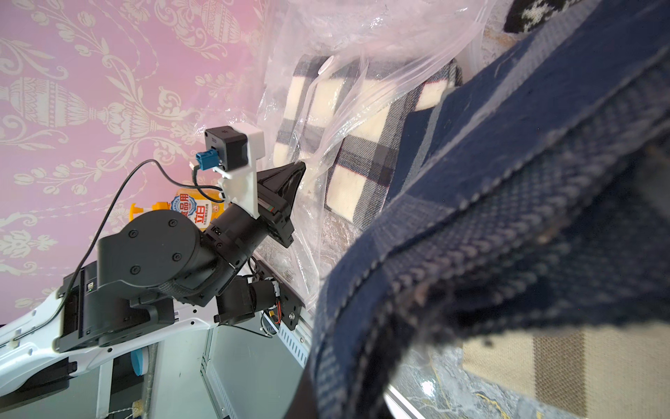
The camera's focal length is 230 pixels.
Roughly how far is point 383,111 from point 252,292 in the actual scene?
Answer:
43.9 cm.
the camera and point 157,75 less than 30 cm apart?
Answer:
No.
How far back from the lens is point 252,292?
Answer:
52.6 cm.
